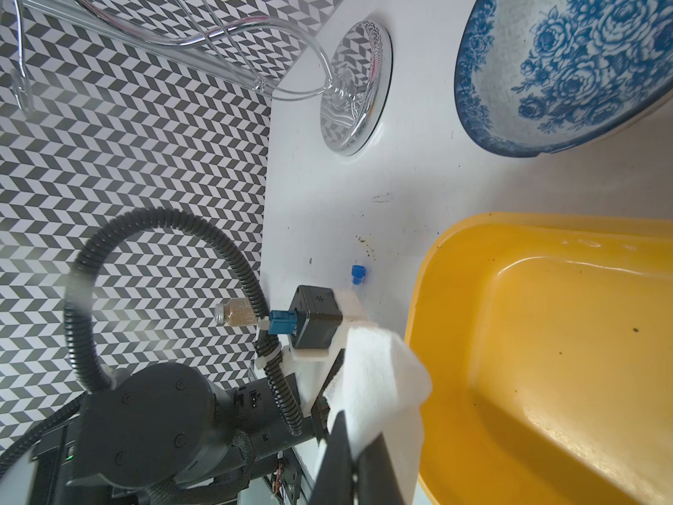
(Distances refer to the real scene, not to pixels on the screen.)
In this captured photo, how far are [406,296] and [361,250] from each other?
0.091 meters

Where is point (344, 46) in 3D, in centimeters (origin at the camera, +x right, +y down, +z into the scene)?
(1.2, -26.3, 39.7)

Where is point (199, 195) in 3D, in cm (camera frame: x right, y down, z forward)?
(-34.6, -13.2, 72.2)

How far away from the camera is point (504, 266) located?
19.8cm

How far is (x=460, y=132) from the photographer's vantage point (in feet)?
0.790

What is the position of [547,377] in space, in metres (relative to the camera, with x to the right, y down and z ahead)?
(0.130, 0.072, 0.170)

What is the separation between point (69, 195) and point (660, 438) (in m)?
0.867

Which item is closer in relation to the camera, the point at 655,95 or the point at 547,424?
the point at 655,95

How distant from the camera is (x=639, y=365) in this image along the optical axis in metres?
0.135

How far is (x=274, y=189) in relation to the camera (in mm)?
686

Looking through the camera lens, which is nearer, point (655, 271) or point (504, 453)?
point (655, 271)

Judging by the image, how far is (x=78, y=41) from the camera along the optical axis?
562 millimetres

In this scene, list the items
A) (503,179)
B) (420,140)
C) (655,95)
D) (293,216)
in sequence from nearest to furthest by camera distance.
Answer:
(655,95) → (503,179) → (420,140) → (293,216)

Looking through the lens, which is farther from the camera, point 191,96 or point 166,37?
point 191,96

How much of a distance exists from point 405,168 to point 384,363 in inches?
9.44

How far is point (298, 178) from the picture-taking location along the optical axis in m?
0.550

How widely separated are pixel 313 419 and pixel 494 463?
12.7 cm

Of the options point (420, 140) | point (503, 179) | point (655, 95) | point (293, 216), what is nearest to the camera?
point (655, 95)

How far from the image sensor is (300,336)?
0.180m

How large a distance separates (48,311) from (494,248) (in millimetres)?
837

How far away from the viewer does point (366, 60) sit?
0.343 meters

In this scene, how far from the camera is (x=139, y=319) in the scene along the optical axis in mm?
698

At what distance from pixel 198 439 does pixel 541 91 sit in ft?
0.910
